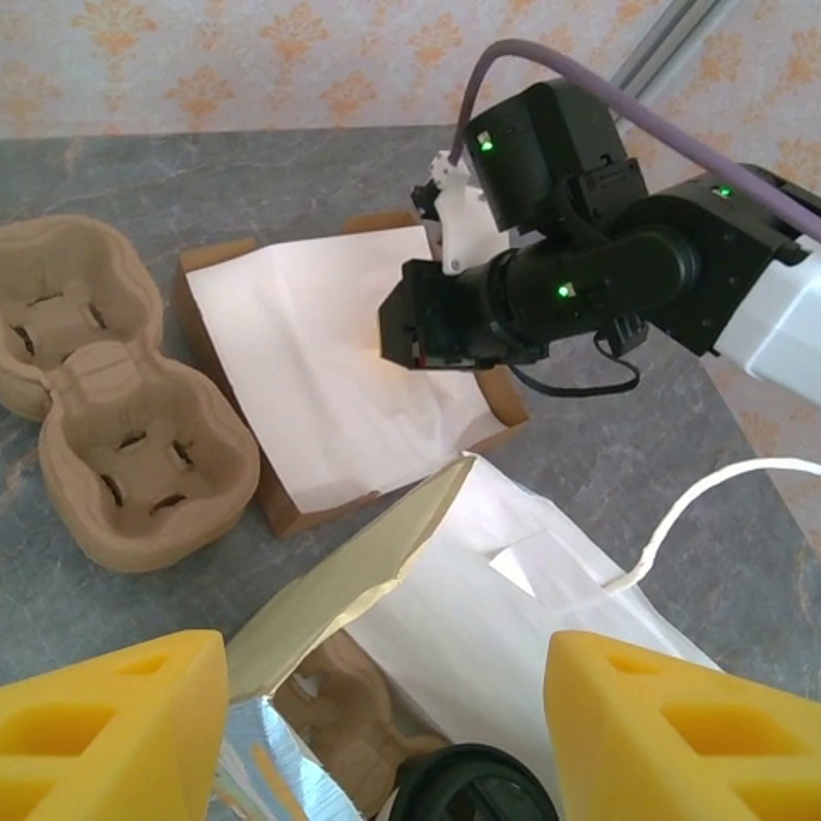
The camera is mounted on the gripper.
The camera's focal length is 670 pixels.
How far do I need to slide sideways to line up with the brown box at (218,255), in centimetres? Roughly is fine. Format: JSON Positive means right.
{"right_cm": -12}
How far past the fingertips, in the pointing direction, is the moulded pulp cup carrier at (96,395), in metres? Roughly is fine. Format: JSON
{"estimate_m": 0.27}
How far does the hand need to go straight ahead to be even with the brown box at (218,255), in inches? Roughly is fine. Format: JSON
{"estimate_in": 17}
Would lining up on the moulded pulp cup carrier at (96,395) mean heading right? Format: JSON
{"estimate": false}
